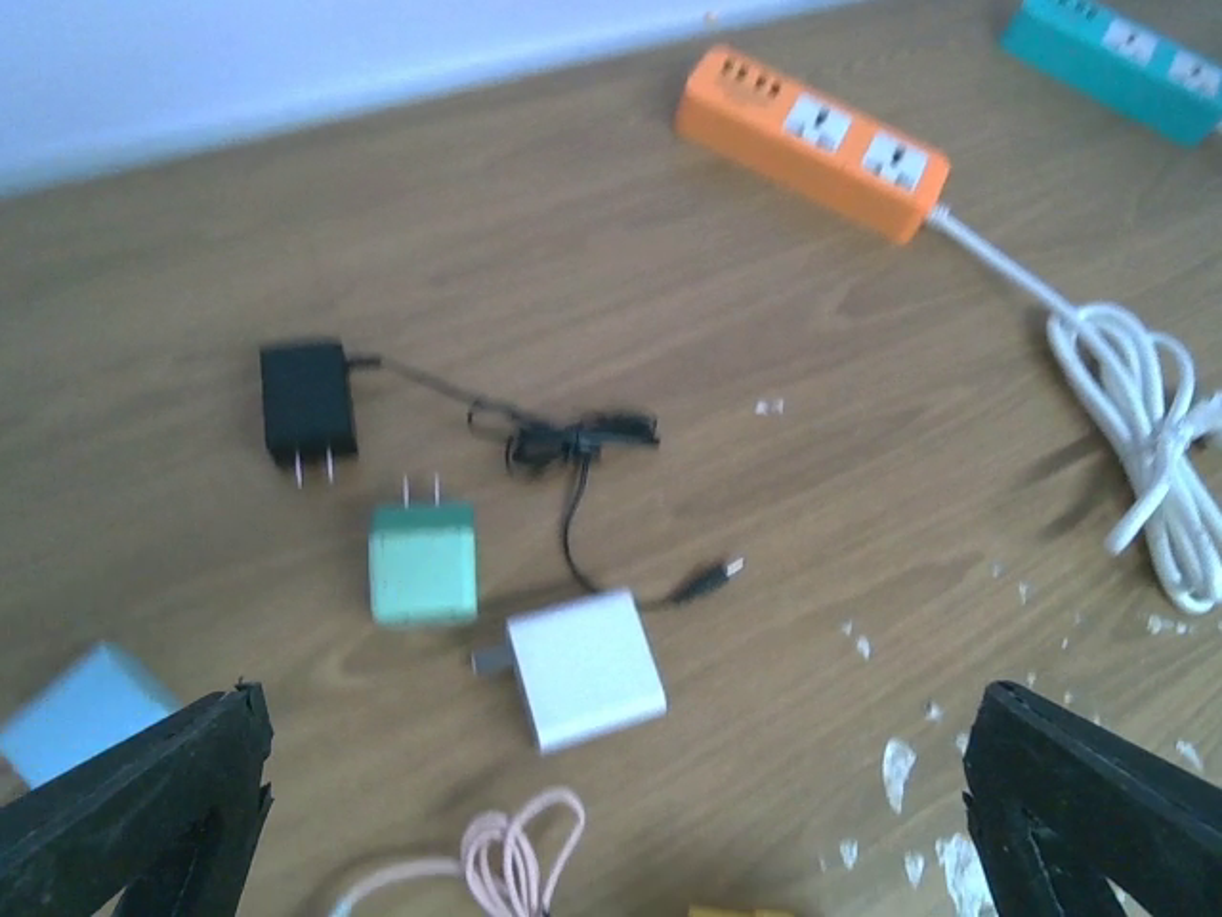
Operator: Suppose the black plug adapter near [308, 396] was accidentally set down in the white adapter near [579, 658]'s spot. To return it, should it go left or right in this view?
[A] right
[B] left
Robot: [B] left
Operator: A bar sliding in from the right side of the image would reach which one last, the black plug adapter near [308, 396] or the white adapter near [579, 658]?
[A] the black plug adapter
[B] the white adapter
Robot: [A] the black plug adapter
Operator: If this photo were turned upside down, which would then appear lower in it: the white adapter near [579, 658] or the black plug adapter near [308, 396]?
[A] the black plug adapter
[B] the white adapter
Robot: [A] the black plug adapter
